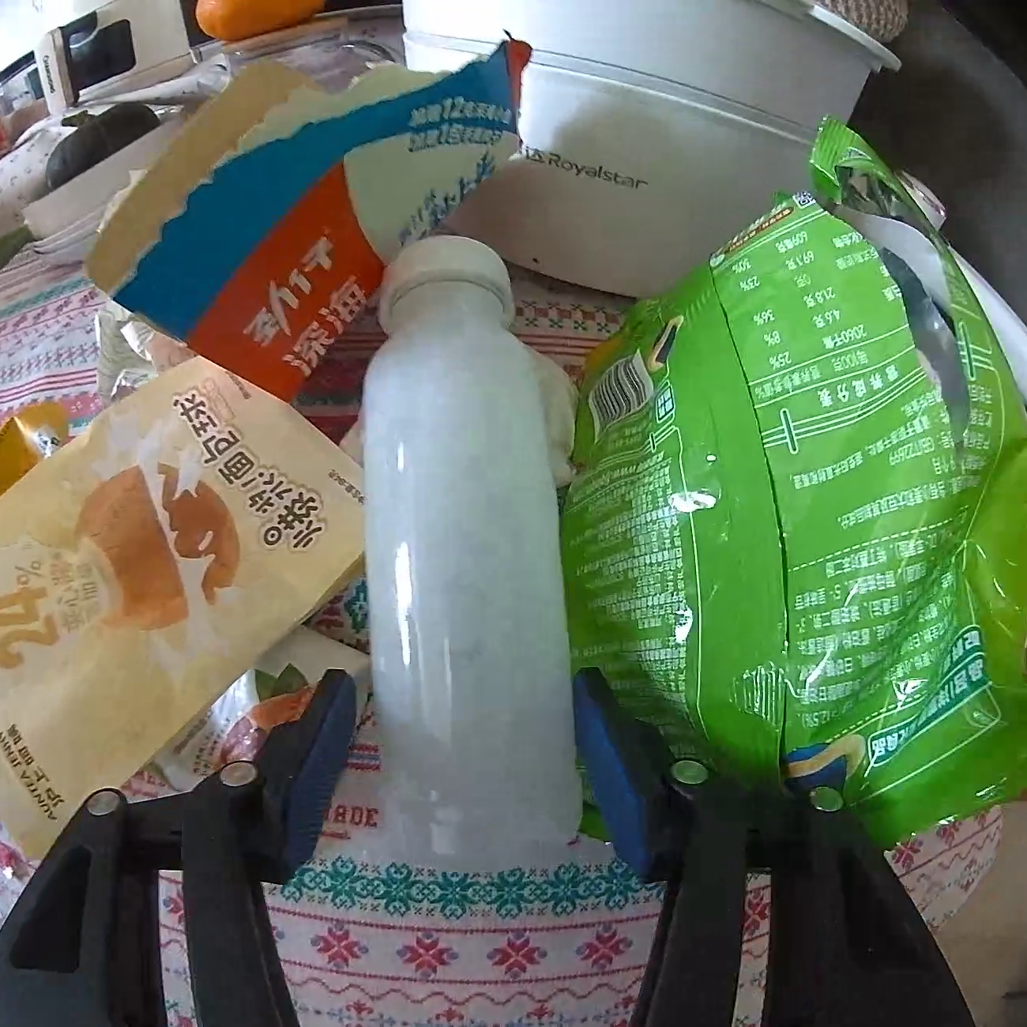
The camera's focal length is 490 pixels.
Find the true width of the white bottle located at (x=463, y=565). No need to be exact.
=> 4cm.
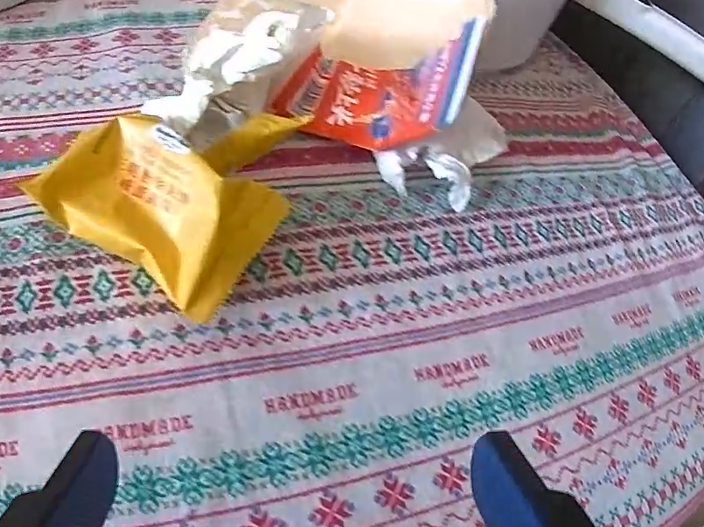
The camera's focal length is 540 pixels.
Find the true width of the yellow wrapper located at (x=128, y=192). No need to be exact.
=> 5cm.
